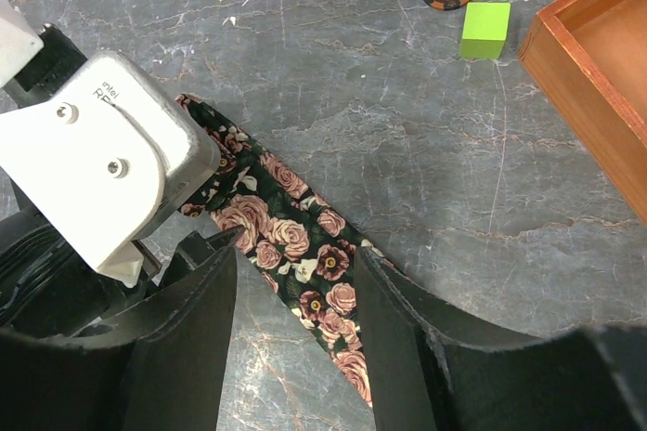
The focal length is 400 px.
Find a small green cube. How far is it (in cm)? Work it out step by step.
Location: (485, 32)
Endpoints: (464, 27), (507, 32)
Apparent size = √((507 - 464)² + (32 - 27)²) = 43 px
Physical size ≈ 2.5 cm
Depth = focal length · physical size / apparent size = 400 · 2.5 / 43 = 23.3 cm
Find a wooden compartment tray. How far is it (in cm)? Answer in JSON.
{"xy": [608, 47], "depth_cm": 24.1}
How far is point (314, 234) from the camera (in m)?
0.273
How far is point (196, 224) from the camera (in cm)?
31.1
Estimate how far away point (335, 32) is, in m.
0.298
